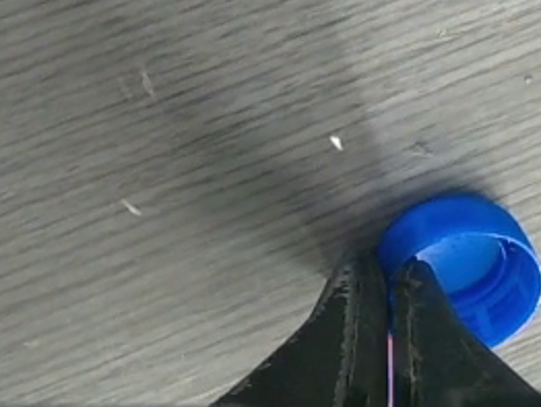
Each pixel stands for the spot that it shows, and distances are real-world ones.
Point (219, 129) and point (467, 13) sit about four centimetres from each other.
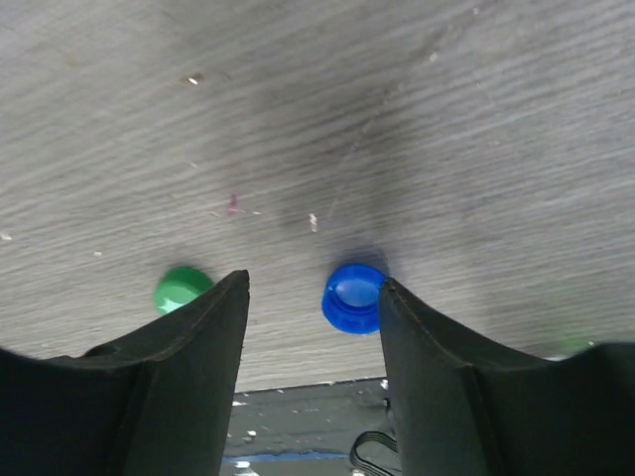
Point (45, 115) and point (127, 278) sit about eight centimetres from each other.
